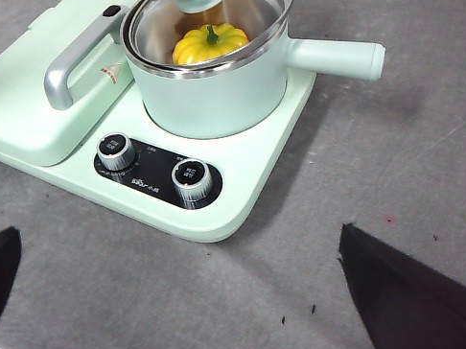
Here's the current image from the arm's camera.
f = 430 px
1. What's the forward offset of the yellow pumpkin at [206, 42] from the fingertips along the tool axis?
In the gripper's forward direction, the gap from the tips to the yellow pumpkin at [206, 42] measures 33.4 centimeters.
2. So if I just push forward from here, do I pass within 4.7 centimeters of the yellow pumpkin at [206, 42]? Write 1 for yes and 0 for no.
1
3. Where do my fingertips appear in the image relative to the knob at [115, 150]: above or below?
In the image, the fingertips are below the knob at [115, 150].
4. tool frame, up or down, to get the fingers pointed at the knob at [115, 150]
In gripper coordinates, the vertical direction toward the knob at [115, 150] is down.
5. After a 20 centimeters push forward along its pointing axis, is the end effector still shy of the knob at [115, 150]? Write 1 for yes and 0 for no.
1
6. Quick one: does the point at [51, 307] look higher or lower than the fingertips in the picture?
The point at [51, 307] is lower in the picture.
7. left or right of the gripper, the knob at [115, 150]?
The side of the gripper that the knob at [115, 150] is on is the left.
